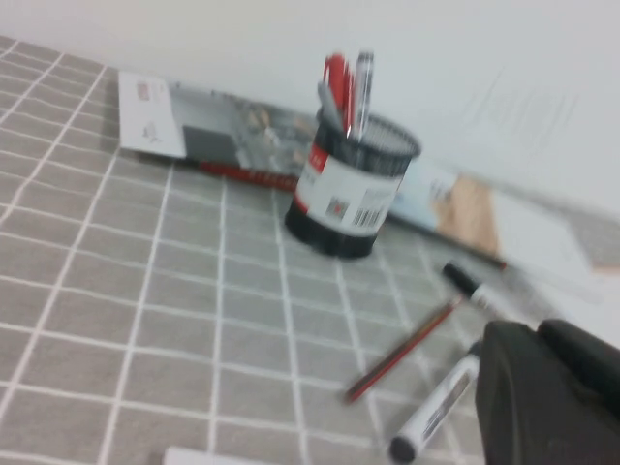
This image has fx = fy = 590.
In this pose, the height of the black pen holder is 4 in.
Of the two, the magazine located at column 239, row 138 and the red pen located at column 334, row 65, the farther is the magazine.
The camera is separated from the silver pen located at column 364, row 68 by 19 in.
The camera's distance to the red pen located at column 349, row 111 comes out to 19 in.
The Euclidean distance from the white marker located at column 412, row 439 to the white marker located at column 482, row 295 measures 8 in.
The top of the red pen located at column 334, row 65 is 5 in above the tabletop.
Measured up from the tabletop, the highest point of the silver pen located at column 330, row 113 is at 5 in.
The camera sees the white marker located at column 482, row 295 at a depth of 20 in.
